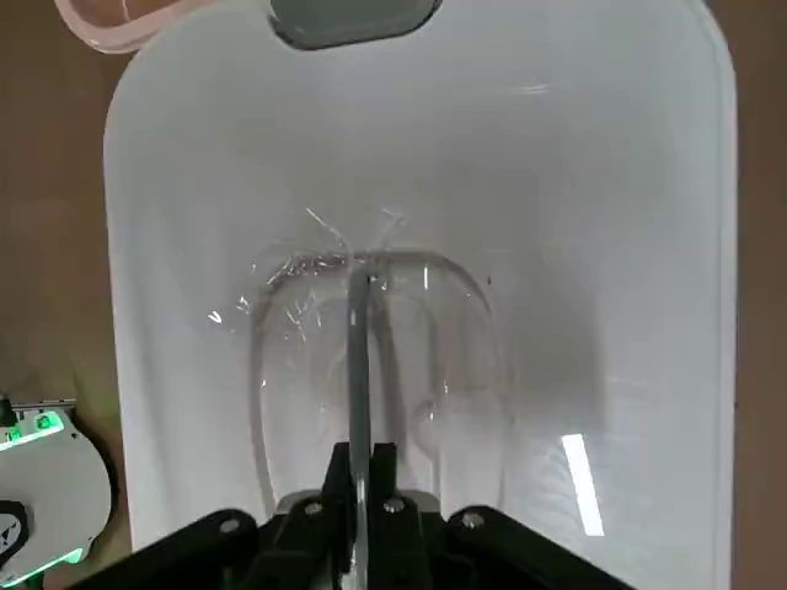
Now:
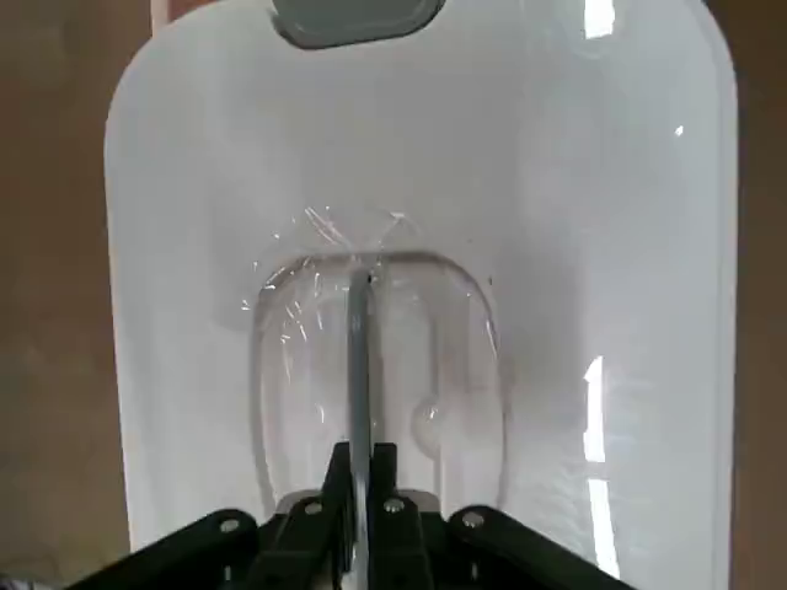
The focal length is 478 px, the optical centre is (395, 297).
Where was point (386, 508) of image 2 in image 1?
on the gripper
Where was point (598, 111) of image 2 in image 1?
out of view
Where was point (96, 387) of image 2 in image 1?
[50, 192]
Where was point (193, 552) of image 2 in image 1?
on the gripper
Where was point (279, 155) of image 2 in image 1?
out of view
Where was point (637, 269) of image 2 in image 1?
out of view
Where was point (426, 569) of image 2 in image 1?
on the gripper
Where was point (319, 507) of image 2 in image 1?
on the gripper
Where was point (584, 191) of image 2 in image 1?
out of view
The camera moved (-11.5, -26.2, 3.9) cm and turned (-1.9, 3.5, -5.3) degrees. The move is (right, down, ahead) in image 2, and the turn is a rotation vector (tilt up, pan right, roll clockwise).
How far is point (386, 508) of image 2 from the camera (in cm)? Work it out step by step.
In image 1: it moves with the camera, so can't triangulate
Estimated depth ≈ 10.8 cm
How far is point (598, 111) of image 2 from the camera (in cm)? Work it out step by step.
In image 1: out of view, so can't triangulate
Estimated depth ≈ 16.2 cm
